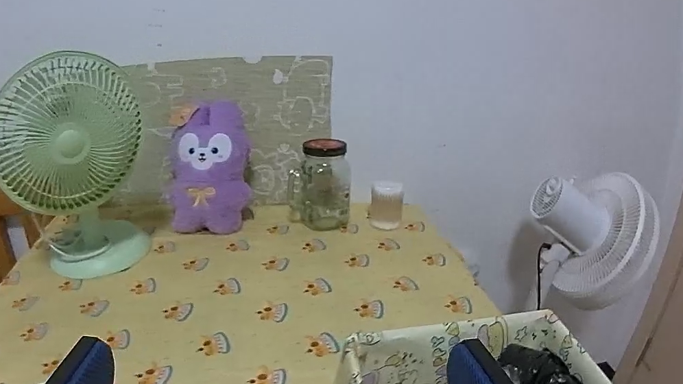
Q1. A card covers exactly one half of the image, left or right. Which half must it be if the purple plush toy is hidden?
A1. Left

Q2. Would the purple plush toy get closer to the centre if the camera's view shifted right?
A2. No

